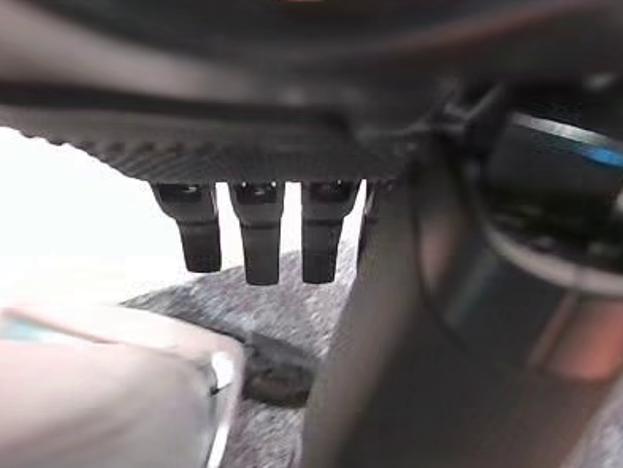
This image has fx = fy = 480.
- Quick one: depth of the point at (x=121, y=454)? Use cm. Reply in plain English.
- The camera is separated from the point at (x=121, y=454) by 9.9 centimeters.
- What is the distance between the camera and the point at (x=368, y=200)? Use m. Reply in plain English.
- In this image, the depth of the point at (x=368, y=200) is roughly 0.158 meters.
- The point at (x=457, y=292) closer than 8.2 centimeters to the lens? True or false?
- True
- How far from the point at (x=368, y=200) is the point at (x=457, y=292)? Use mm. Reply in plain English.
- The vector from the point at (x=457, y=292) to the point at (x=368, y=200) has a length of 109 millimeters.
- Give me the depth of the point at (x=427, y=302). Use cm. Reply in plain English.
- In camera coordinates, the point at (x=427, y=302) has a depth of 5.3 centimeters.
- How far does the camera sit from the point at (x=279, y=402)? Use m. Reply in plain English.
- In camera coordinates, the point at (x=279, y=402) has a depth of 0.483 meters.
